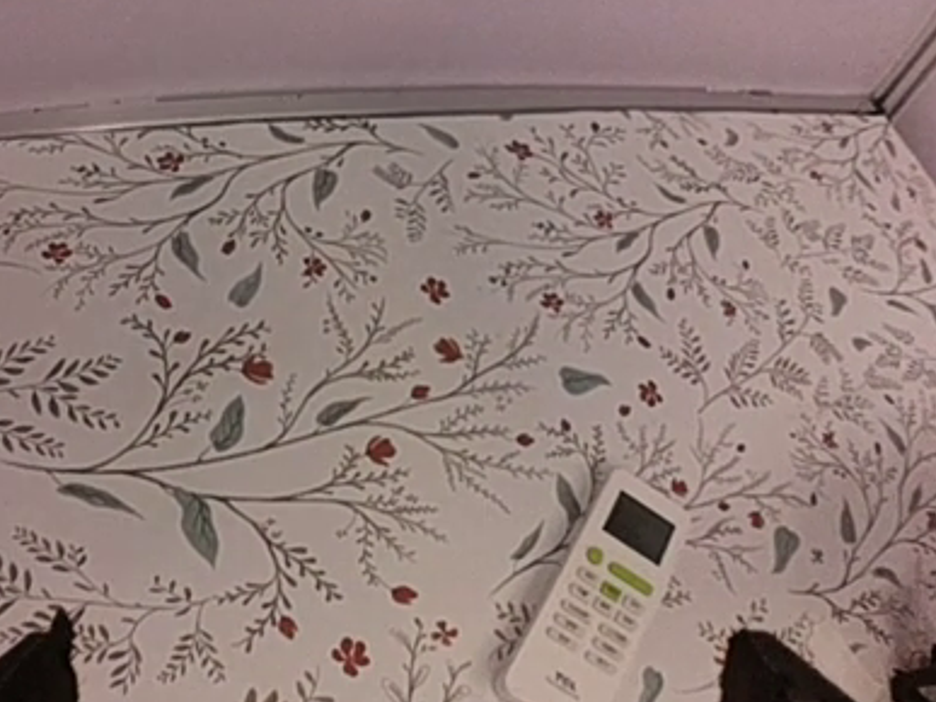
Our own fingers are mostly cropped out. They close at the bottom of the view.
### Relative to my gripper, is the white remote control on the left or the right?
right

### How far forward of the tool tip is the white remote control, along the tool axis?
17.4 centimetres

